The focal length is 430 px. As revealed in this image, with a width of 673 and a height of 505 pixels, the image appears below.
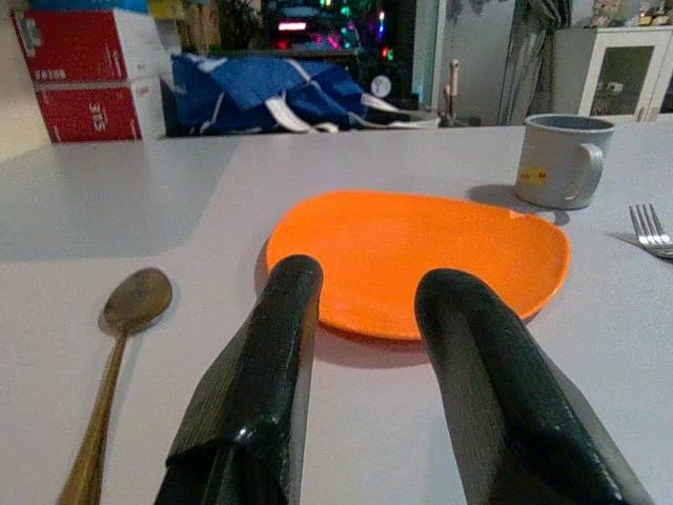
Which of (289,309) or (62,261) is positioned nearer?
(289,309)

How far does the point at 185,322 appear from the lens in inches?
10.64

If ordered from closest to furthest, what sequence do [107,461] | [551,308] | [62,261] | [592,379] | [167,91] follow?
[107,461] → [592,379] → [551,308] → [62,261] → [167,91]

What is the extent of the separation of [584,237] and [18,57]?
0.81 m

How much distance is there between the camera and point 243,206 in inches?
17.21

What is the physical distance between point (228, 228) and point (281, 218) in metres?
0.05

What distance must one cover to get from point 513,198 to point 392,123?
1.424ft

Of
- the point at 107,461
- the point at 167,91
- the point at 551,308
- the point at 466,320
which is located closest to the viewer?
the point at 466,320

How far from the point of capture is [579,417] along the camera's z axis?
0.06 meters

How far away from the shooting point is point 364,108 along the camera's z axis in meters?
0.88

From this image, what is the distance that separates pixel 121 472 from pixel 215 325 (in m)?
0.10

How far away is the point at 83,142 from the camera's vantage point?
2.350 feet

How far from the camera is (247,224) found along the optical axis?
39.9 cm

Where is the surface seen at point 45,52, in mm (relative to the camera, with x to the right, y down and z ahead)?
(-462, -313, 655)

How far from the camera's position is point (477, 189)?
1.547ft

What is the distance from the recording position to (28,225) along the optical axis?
41.1 cm

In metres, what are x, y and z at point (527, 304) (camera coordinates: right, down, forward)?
(0.115, 0.032, 0.263)

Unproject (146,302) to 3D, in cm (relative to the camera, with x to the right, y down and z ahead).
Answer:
(-13.0, 3.3, 28.1)

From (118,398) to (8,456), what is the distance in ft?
0.15

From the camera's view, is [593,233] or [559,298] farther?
[593,233]

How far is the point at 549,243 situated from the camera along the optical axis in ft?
1.07

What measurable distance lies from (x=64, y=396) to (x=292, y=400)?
0.21 m

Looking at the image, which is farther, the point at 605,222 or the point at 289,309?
the point at 605,222
